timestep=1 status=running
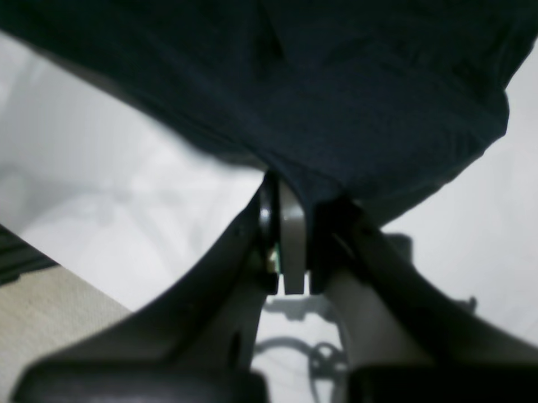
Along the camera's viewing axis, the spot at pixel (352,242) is 7.9 centimeters out.
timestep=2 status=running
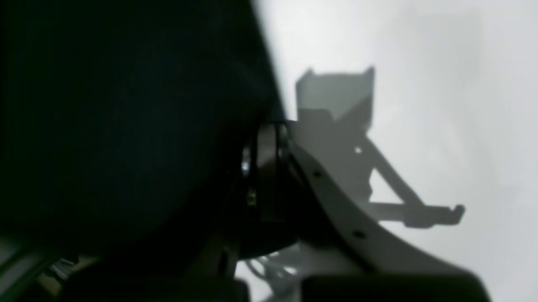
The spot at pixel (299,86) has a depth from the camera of 11.2 centimeters.
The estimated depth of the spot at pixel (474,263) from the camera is 12.8 centimeters.
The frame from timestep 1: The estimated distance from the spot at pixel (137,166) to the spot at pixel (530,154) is 34.5 centimeters.
